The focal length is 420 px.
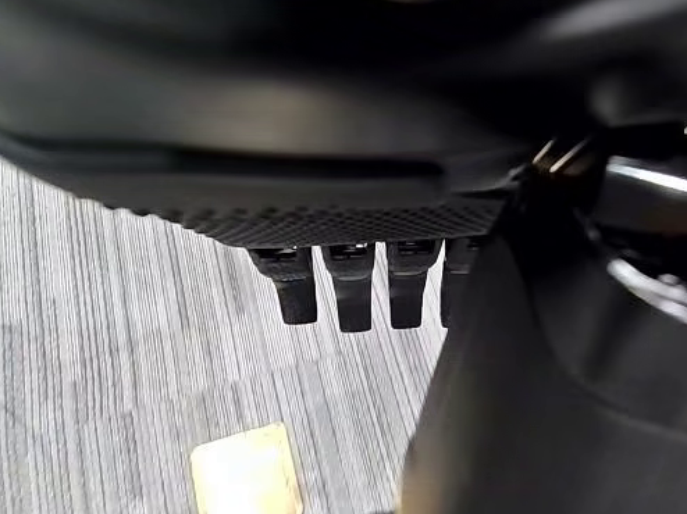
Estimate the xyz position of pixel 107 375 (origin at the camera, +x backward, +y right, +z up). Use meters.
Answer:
(-0.623, -0.332, -0.170)

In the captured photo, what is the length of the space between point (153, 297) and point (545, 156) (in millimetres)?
681

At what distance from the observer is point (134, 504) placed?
1.876 feet

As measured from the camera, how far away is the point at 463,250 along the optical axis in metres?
0.12

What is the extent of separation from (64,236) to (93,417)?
0.894ft

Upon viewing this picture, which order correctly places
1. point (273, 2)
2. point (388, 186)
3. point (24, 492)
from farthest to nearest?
point (24, 492), point (388, 186), point (273, 2)

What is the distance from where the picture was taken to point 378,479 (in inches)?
23.42

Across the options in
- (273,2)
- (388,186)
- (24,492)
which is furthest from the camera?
(24,492)

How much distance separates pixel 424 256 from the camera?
0.403 feet

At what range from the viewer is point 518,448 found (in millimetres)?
58

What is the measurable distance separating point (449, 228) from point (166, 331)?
0.64 metres

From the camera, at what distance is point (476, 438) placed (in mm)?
64

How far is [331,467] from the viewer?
598 millimetres

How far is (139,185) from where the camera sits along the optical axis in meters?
0.07

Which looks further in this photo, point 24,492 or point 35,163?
point 24,492

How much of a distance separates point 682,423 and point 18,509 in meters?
0.75

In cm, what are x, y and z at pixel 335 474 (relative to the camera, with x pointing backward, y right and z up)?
(-59.5, -1.1, -31.3)

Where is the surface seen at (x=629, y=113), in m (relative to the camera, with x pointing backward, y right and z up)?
(-0.052, 0.036, 0.018)

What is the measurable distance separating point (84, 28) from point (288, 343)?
0.62 m

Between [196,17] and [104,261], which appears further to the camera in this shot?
[104,261]

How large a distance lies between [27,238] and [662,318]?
808 mm

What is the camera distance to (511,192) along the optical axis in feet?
0.23

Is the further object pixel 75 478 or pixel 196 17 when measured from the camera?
pixel 75 478
